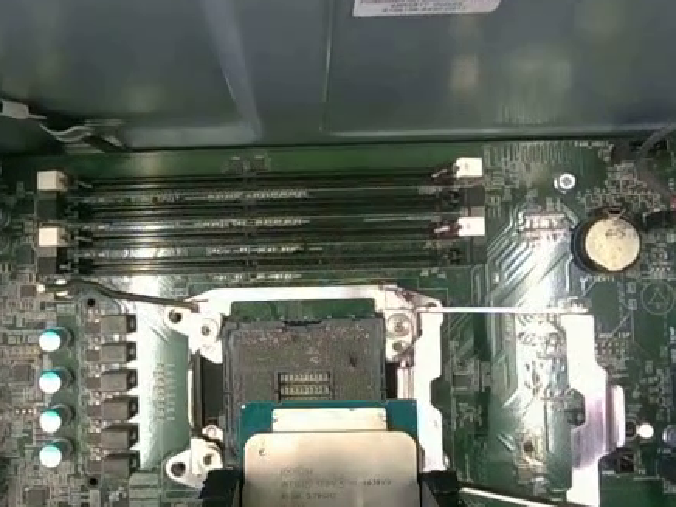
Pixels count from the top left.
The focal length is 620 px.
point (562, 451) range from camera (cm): 23.0
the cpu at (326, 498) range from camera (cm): 14.8
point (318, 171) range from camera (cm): 23.0
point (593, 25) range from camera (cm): 14.3
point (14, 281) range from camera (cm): 22.2
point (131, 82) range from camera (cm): 16.8
